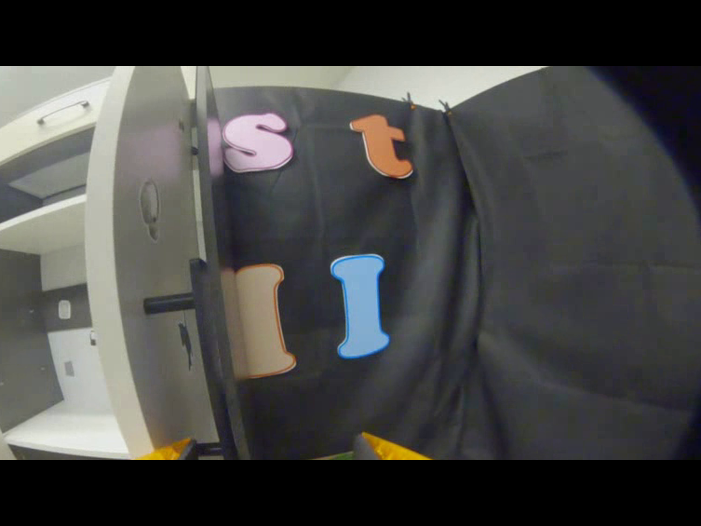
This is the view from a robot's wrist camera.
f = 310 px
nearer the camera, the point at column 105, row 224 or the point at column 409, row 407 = point at column 105, row 224
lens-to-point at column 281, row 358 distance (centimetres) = 62.1
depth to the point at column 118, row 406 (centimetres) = 8.3
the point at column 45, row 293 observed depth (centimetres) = 42.5
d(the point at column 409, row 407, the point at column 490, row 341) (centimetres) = 32.6
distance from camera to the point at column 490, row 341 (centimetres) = 79.7
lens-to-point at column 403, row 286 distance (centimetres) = 78.2
